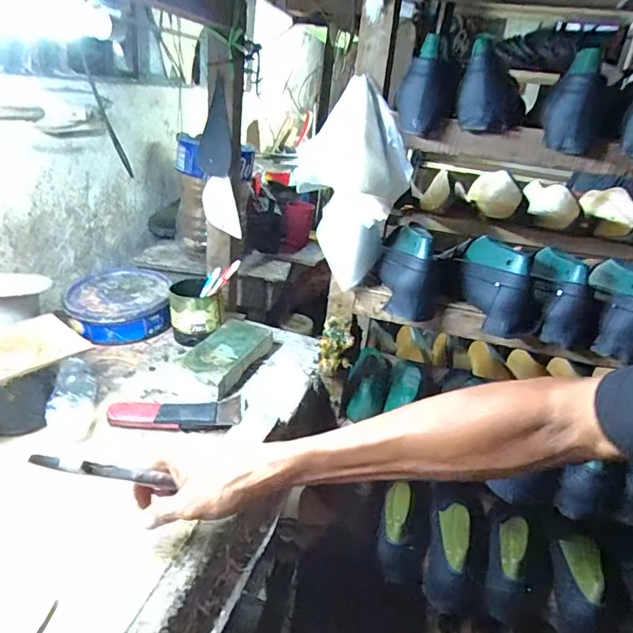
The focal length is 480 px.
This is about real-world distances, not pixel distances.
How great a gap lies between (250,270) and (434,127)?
633mm

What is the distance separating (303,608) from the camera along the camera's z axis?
101.7cm

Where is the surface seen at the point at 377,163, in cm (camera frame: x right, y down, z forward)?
(8.0, -20.1, 63.1)

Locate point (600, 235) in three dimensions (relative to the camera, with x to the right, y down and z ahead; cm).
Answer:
(55.8, -15.9, 94.2)

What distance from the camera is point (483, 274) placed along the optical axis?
665mm

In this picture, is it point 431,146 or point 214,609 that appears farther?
point 431,146

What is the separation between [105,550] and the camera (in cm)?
48.2

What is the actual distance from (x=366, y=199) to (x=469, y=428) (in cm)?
35.5

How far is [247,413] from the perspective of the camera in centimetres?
66.8

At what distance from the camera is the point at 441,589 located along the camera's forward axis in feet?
2.63

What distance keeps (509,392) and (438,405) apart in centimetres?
5.9

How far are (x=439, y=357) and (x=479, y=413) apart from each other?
91.0 centimetres

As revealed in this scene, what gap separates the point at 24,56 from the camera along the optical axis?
2.836 feet

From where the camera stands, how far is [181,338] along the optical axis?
84.1cm

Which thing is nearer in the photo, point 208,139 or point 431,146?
point 431,146

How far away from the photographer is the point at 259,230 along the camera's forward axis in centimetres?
128.5

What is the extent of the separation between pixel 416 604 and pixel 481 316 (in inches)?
27.86

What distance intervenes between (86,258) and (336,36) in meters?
0.89

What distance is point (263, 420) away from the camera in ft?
2.16

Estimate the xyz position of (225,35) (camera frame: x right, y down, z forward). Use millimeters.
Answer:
(-147, -455, 777)

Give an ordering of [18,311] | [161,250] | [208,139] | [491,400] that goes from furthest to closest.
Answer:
[161,250] → [208,139] → [18,311] → [491,400]

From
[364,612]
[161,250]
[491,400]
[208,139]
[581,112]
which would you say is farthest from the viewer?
[161,250]

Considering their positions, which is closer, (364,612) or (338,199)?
(338,199)
